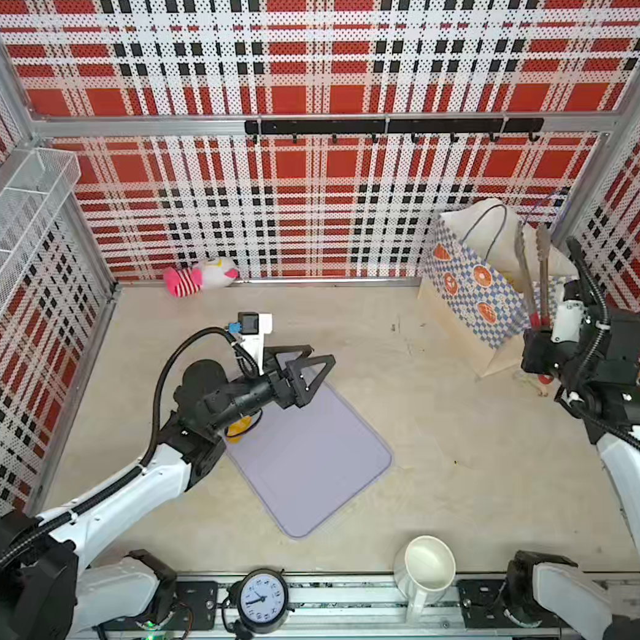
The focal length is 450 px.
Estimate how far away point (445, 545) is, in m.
0.729
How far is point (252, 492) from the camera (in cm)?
86.8
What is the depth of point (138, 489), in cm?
51.6
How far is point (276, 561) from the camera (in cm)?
80.0
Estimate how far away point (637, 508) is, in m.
0.453
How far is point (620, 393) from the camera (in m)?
0.510
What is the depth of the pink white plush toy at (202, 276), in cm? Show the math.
Physical span ≈ 18.8 cm
Opposite edges: (166, 284), (238, 268)
Span in the image = √((238 - 166)² + (284 - 268)²) = 74 px
Distance from the camera = focal length · physical span / span in the image = 450 · 18.8 / 74 = 114.3 cm
